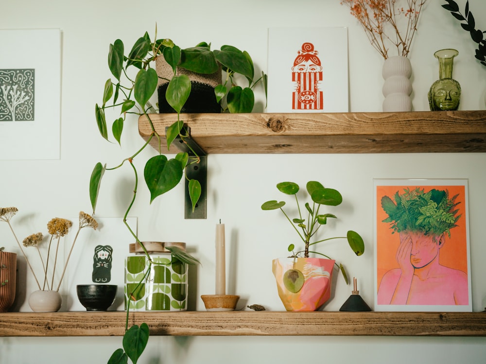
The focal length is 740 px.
[INFO] sensor-to-black bowl distance: 1.66 m.
[INFO] sensor-to-white picture mat seen at (x=468, y=254) distance: 1.73 m.
[INFO] sensor-to-white ribbed ceramic vase seen at (x=397, y=84) distance: 1.73 m.
[INFO] sensor-to-point (x=142, y=272) distance: 1.64 m.
